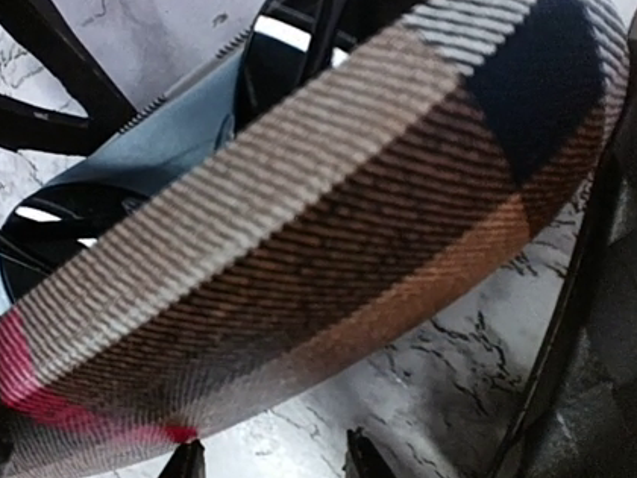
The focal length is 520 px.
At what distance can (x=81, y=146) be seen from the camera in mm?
133

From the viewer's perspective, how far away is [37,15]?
0.109 m

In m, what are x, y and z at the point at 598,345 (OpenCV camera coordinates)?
(0.045, 0.018, 0.076)

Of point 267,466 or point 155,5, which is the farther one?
point 155,5

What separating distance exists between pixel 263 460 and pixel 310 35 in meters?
0.103

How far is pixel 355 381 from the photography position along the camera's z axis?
12.3cm

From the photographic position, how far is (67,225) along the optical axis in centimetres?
12.1

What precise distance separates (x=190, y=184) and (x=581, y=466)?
0.242 ft

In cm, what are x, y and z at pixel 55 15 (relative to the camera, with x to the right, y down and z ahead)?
(-6.7, -5.7, 11.4)

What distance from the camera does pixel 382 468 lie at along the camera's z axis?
0.084m

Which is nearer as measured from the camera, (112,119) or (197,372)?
(197,372)

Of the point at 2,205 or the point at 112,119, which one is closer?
the point at 112,119

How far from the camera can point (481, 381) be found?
0.374ft

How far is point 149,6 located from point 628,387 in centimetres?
16.8

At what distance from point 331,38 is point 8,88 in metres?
0.153

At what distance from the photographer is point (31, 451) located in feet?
0.219

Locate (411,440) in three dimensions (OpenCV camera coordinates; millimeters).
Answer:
(23, 48, 118)

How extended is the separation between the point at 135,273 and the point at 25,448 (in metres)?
0.039

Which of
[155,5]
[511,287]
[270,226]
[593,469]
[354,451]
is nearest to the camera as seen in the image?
[270,226]

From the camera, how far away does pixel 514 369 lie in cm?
11.2

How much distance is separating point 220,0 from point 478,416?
0.136 meters

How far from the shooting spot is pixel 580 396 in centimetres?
7.6

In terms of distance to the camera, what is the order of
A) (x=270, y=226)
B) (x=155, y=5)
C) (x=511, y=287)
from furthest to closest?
(x=155, y=5), (x=511, y=287), (x=270, y=226)
